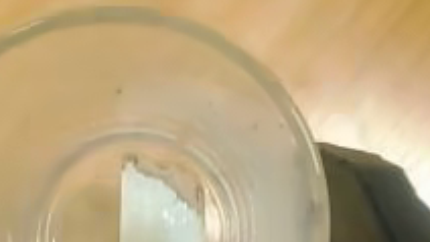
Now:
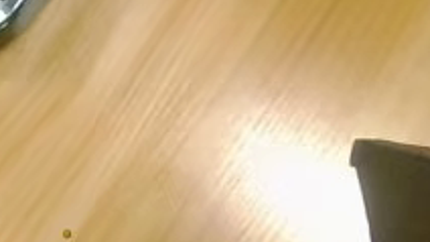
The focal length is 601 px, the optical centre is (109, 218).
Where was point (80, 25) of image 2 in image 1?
out of view
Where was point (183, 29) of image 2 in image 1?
out of view
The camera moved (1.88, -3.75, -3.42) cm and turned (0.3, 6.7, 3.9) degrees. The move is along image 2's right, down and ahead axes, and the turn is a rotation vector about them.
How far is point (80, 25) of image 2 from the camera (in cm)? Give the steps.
In image 1: out of view, so can't triangulate
Estimated depth ~ 27.1 cm
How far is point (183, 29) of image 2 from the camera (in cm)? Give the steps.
In image 1: out of view, so can't triangulate
Estimated depth ~ 27.3 cm
